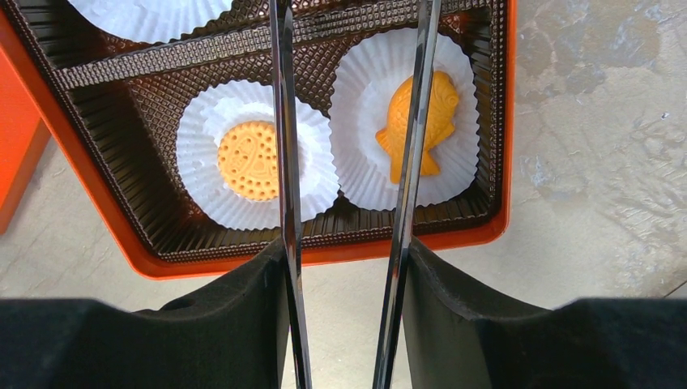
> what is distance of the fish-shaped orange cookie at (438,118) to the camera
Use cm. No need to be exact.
About 18cm from the camera.
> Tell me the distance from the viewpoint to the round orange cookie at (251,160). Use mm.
Estimated at 203mm.
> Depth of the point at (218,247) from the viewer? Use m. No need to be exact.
Its depth is about 0.20m.
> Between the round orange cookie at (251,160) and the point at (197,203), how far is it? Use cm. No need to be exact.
My estimate is 4cm.
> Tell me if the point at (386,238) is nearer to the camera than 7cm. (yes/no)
no
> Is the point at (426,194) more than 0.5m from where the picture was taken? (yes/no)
no
